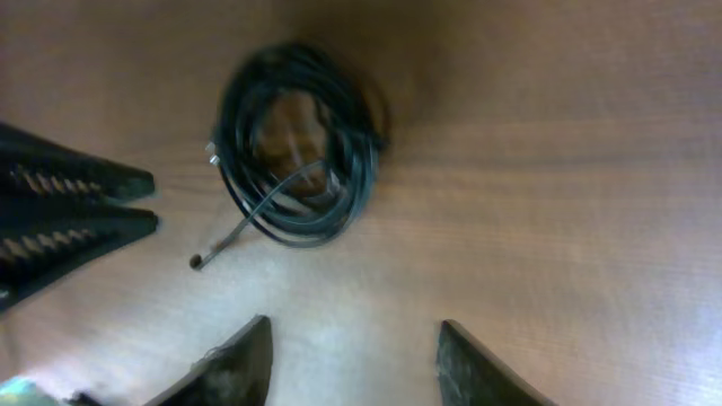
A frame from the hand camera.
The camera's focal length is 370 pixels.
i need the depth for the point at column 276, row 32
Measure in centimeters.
20.6 centimeters
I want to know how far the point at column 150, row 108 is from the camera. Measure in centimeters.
29.2 centimeters
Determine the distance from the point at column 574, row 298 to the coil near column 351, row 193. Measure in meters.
0.113 meters
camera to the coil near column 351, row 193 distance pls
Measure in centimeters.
19.5 centimeters
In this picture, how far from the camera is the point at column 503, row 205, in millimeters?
162 millimeters
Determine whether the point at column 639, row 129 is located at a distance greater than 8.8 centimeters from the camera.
Yes
